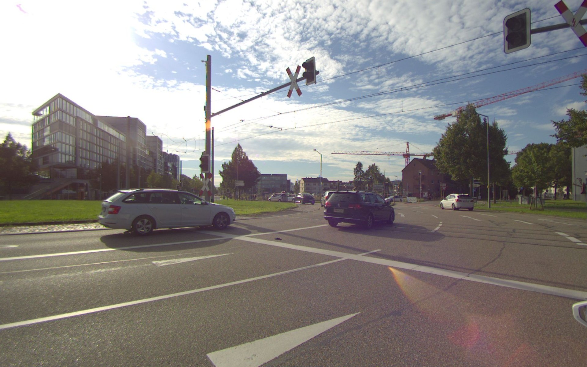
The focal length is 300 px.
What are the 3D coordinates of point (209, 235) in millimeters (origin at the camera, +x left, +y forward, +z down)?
(2726, 9534, 1506)

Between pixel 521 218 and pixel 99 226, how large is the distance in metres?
20.2

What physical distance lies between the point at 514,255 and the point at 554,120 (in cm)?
2046

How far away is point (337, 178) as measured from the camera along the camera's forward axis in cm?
5295

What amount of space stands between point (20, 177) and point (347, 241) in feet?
228

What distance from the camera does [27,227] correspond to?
1003 centimetres

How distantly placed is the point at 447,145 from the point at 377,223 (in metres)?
27.7

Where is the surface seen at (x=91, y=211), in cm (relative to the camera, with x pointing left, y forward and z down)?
(588, 867, 72)

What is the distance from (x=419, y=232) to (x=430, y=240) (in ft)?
5.98

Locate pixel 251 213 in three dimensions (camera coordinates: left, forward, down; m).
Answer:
(2.46, 16.78, 1.51)

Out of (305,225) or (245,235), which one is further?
(305,225)

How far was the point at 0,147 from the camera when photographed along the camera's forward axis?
2154 inches

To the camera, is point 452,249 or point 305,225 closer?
point 452,249

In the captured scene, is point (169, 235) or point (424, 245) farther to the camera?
point (169, 235)

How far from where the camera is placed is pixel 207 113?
666 inches

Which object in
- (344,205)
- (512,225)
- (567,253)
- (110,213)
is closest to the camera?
(567,253)

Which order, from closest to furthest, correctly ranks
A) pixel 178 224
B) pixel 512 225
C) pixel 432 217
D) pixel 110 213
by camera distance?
pixel 110 213, pixel 178 224, pixel 512 225, pixel 432 217

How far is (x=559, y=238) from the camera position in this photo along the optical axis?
9.64m

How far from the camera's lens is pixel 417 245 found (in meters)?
8.32

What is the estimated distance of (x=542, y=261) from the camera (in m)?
6.60

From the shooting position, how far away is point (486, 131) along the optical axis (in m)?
35.6

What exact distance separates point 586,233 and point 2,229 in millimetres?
20067

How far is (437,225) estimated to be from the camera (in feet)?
42.2
